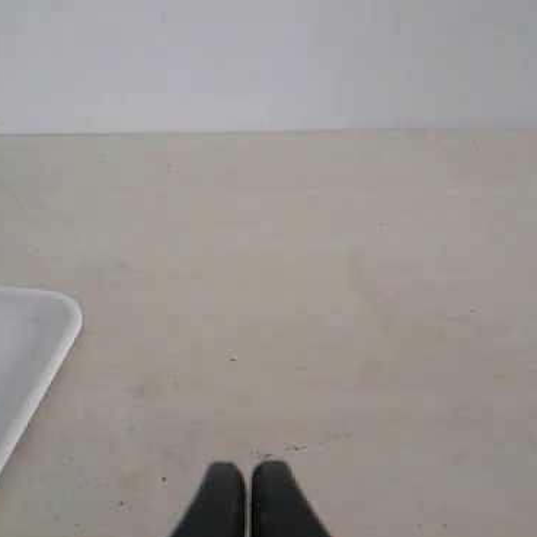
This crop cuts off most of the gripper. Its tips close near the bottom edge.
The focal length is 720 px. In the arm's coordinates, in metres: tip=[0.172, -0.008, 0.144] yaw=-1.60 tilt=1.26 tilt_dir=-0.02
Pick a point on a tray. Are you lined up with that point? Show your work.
Tray: pixel (15, 379)
Where the gripper would land if it went straight down: below the picture
Error right in the picture: about -0.126 m
Error up in the picture: about 0.203 m
Picture right, in the arm's axes = (cos(yaw), sin(yaw)) = (cos(-1.60), sin(-1.60)) = (-0.029, -1.000)
Picture up, in the arm's axes = (-sin(yaw), cos(yaw)) = (1.000, -0.029)
Move = error right * picture right + error up * picture up = -0.126 * (-0.029, -1.000) + 0.203 * (1.000, -0.029) = (0.207, 0.120) m
Target = tip + move = (0.172, -0.008) + (0.207, 0.120) = (0.379, 0.112) m
Distance to move = sqrt(0.207^2 + 0.120^2) = 0.239 m
Lined up (within 0.02 m)? 0.239 >= 0.02, so no
